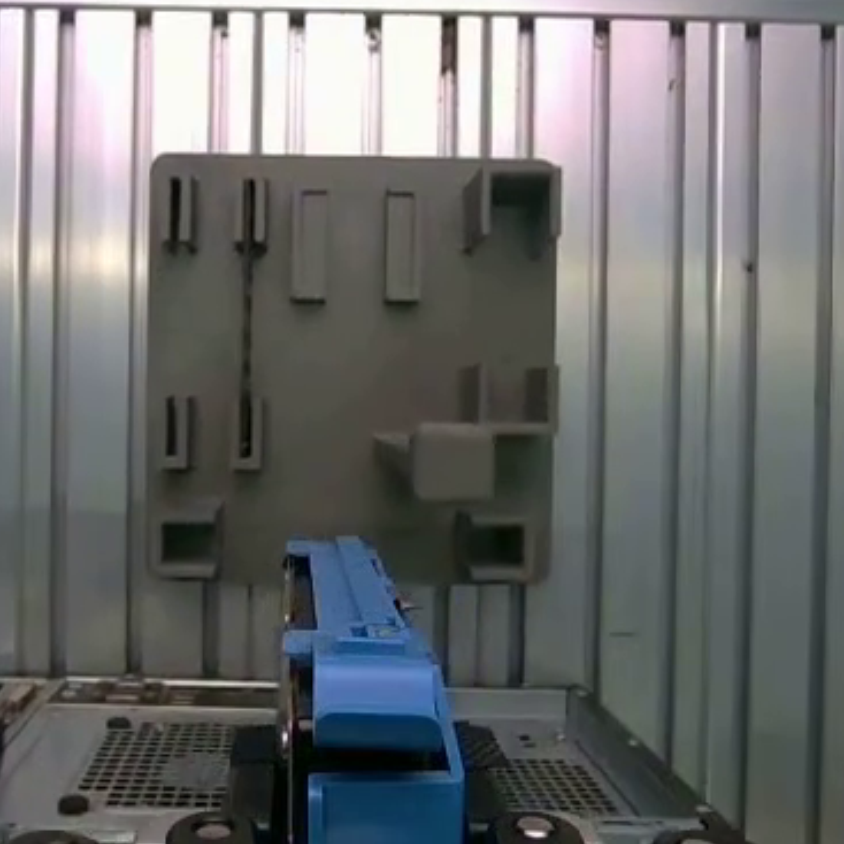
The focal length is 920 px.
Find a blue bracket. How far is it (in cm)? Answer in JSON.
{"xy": [387, 785], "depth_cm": 12.3}
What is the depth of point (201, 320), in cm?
46.6
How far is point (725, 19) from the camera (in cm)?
47.6
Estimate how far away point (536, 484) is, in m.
0.470
